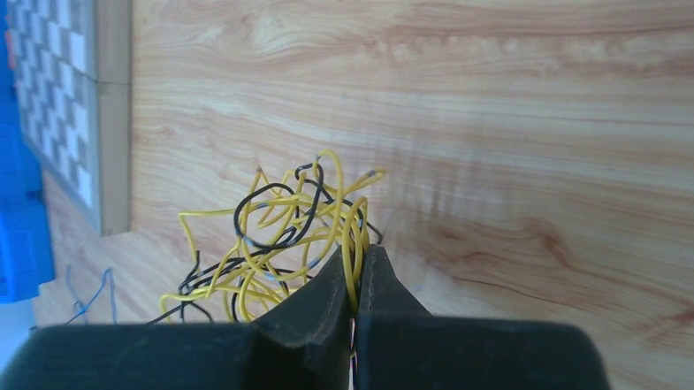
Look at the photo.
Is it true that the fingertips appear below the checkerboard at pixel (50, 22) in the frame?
yes
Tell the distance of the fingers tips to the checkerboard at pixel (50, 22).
about 0.394 m
